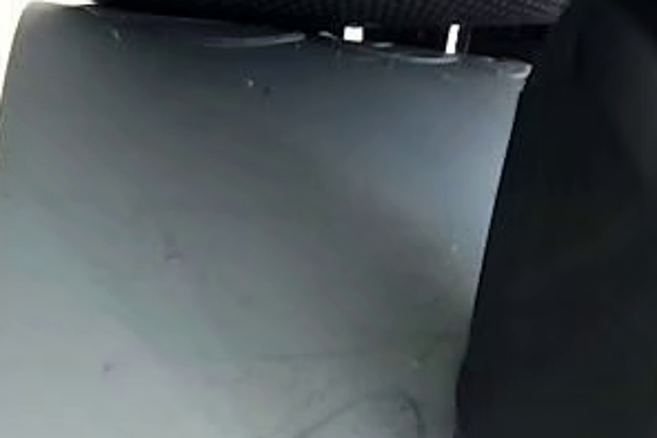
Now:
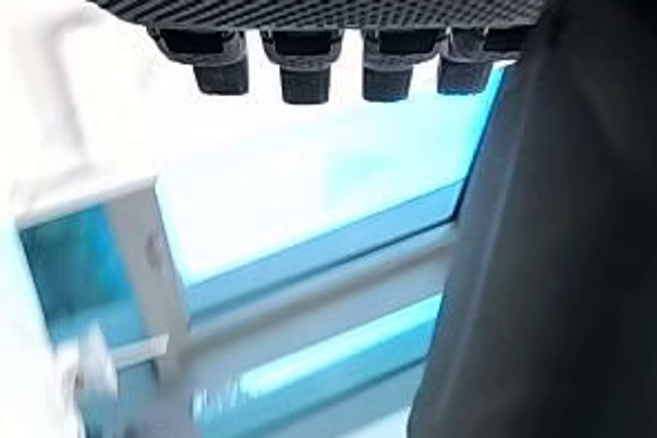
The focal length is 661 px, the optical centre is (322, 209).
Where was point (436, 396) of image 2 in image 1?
on the gripper
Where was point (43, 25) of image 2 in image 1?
out of view
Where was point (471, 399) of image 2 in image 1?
on the gripper
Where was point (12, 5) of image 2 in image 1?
out of view
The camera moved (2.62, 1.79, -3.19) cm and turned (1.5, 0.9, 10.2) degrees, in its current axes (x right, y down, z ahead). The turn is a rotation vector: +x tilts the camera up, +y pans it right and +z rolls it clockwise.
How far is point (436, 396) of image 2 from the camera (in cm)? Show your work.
In image 1: it moves with the camera, so can't triangulate
Depth by eye ≈ 6.7 cm
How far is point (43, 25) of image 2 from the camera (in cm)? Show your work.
In image 1: out of view, so can't triangulate
Depth by eye ≈ 77.6 cm
